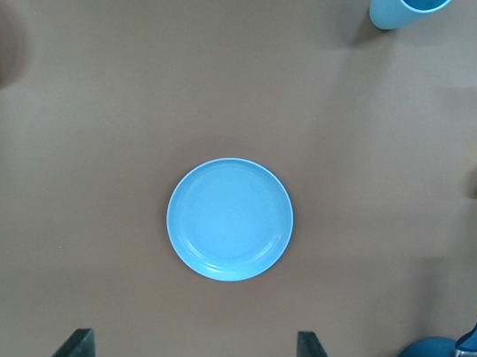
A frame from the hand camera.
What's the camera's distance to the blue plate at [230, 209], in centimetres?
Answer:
55.2 cm.
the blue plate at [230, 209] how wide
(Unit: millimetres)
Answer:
197 mm.
